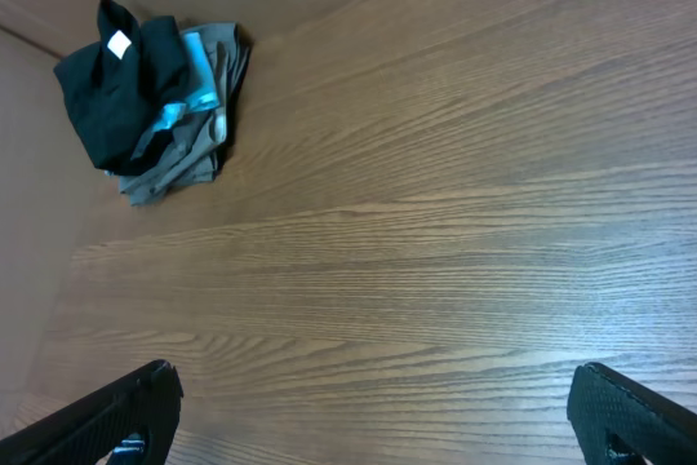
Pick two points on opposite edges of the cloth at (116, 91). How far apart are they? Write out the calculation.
Real size ~ 22.8 cm
Edge pixels: (94, 165), (137, 25)
Size in the image = sqrt((137 - 94)**2 + (165 - 25)**2) = 146 px
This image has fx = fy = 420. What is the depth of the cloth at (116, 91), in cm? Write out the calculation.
Distance from the camera = focal length * real size / size in the image = 420 * 22.8 / 146 = 65.6 cm
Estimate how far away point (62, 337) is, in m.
0.775
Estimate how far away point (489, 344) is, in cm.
37.9
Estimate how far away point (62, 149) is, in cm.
87.2
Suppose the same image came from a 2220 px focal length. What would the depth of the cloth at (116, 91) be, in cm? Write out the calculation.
Distance from the camera = focal length * real size / size in the image = 2220 * 22.8 / 146 = 346.7 cm
